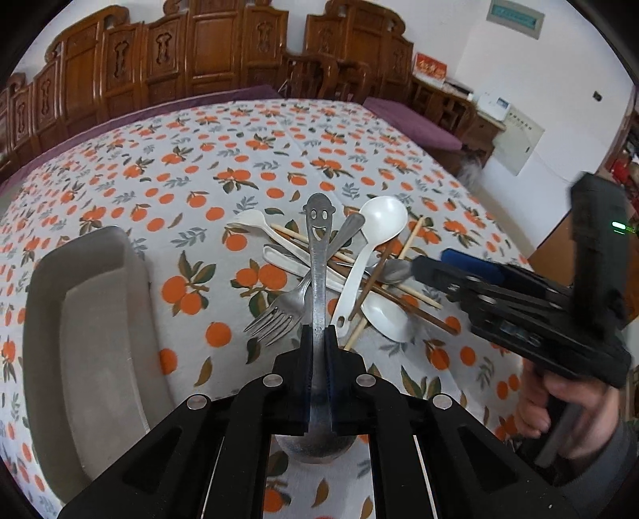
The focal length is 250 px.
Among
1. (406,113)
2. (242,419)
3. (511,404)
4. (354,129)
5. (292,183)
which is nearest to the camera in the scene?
(242,419)

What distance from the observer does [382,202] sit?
26.6cm

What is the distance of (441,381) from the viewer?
18.2cm

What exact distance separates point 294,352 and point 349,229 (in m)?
0.184

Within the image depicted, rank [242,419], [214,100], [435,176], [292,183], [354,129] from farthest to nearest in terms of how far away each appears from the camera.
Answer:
[214,100]
[354,129]
[435,176]
[292,183]
[242,419]

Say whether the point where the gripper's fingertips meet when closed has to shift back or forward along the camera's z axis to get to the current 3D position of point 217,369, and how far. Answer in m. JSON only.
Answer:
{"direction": "forward", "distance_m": 0.029}

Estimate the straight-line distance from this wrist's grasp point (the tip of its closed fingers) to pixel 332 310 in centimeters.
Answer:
7.5

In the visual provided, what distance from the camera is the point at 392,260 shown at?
0.761 feet

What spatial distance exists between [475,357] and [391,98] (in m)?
1.548

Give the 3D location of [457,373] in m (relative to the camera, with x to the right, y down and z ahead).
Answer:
(0.128, 0.095, 0.187)

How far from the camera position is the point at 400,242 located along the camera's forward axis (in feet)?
0.893

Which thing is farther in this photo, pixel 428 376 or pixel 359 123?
pixel 359 123

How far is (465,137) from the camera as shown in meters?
1.015

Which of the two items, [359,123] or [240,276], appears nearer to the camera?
[240,276]

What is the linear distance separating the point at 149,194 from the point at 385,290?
303mm

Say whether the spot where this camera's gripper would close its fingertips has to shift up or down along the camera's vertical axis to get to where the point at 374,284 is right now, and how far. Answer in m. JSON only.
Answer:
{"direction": "up", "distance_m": 0.023}

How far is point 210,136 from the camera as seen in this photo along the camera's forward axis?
353mm

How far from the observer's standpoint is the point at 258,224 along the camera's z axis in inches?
9.30

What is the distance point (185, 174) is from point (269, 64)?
104.4 centimetres

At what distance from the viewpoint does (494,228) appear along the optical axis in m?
0.350

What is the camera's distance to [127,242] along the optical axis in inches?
5.71

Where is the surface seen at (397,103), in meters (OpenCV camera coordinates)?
(0.473, -1.009, 1.168)

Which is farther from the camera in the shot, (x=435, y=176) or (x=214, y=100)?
(x=214, y=100)

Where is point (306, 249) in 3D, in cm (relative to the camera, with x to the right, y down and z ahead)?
(-1.3, -2.1, 23.6)

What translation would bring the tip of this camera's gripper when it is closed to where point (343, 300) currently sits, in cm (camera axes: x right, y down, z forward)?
(2.0, -1.2, 6.4)

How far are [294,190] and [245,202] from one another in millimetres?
64

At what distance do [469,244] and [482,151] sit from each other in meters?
1.543
